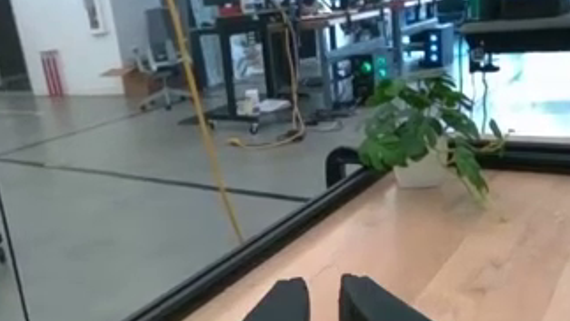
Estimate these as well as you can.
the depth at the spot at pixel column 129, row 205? about 9.9 feet
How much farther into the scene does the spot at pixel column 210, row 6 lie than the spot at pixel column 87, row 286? about 6.4 feet
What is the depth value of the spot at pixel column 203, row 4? about 13.5 feet
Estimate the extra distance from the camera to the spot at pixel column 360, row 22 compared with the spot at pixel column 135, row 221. about 4.9 feet
